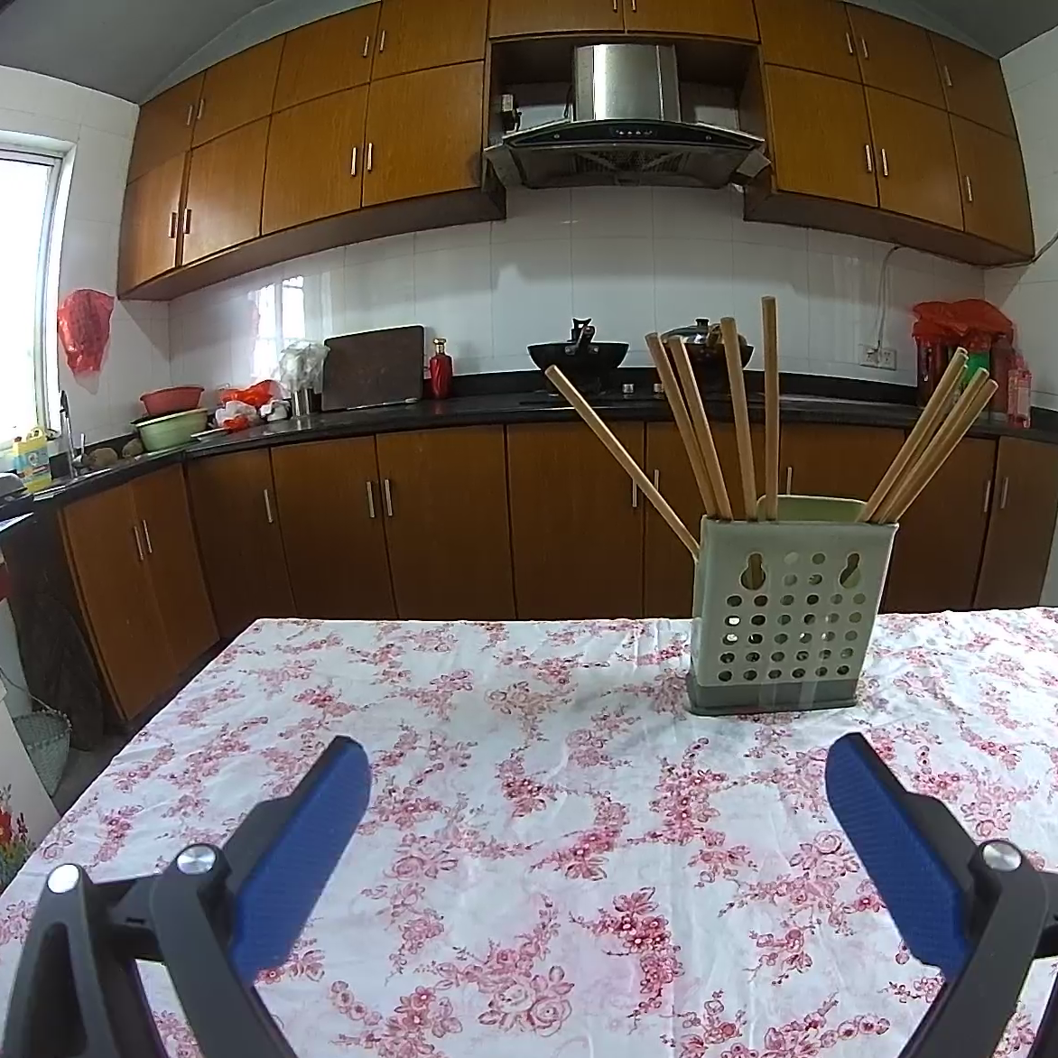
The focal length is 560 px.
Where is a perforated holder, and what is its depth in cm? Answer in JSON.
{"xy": [785, 597], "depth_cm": 34.7}
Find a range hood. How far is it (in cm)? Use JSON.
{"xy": [630, 132], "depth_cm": 121.3}
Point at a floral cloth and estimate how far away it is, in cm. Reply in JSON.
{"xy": [600, 934], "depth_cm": 21.6}
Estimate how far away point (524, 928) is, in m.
0.219
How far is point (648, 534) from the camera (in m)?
1.547
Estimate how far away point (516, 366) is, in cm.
189.6
